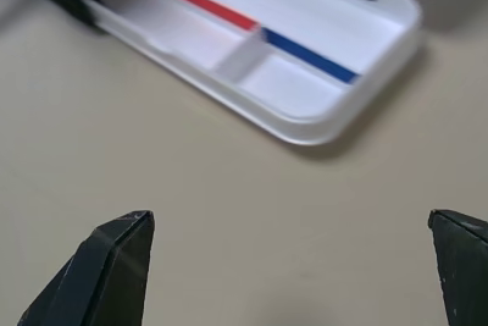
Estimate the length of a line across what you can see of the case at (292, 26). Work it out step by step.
Actual size ≈ 17.1 cm
Edge pixels: (100, 26), (419, 26)
Size in the image = 419 - 100 = 319 px
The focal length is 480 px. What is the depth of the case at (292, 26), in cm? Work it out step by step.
Distance from the camera = focal length · actual size / size in the image = 480 · 17.1 / 319 = 25.7 cm
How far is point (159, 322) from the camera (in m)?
0.194
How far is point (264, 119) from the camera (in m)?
0.220
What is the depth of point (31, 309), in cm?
8.1
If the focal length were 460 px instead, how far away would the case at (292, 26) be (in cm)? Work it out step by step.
Distance from the camera = focal length · actual size / size in the image = 460 · 17.1 / 319 = 24.7 cm
